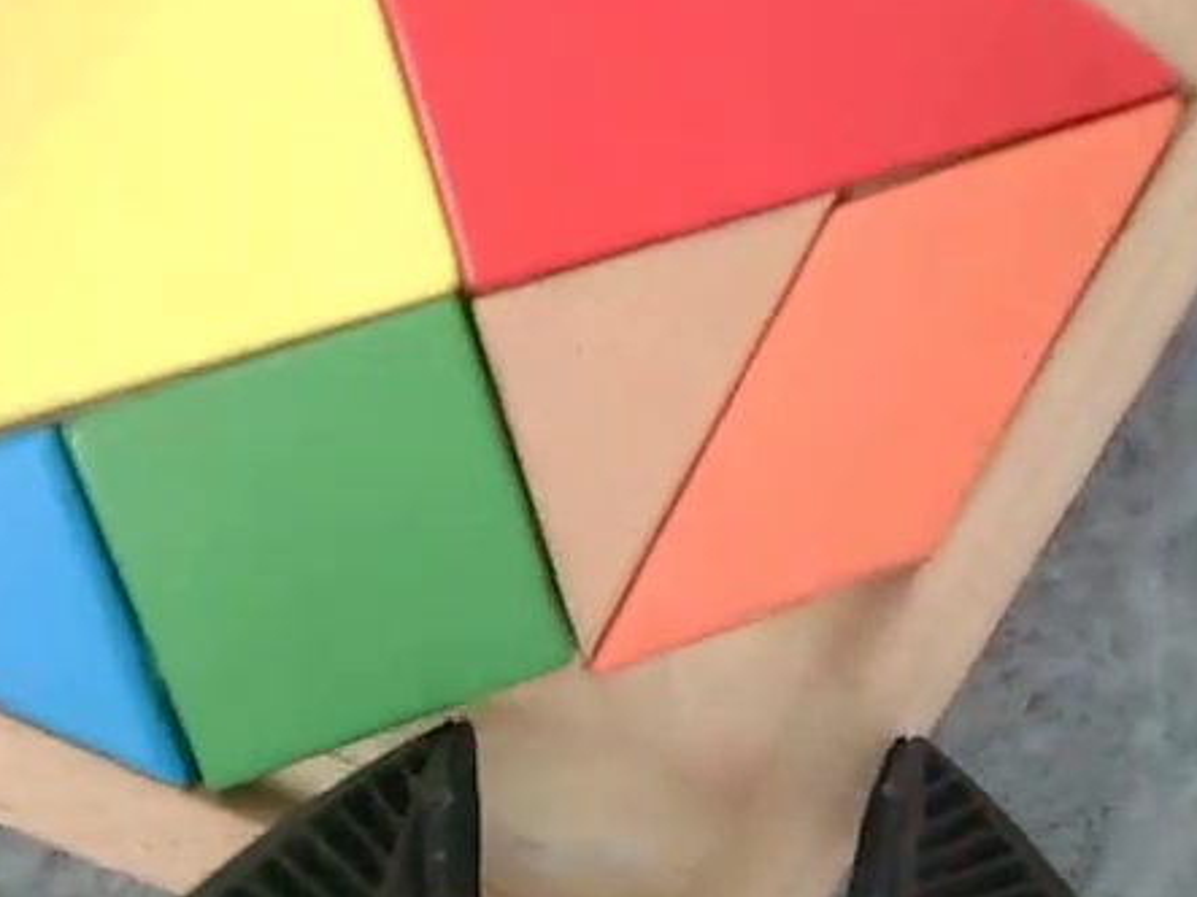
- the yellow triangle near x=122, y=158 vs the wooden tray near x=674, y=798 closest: The yellow triangle
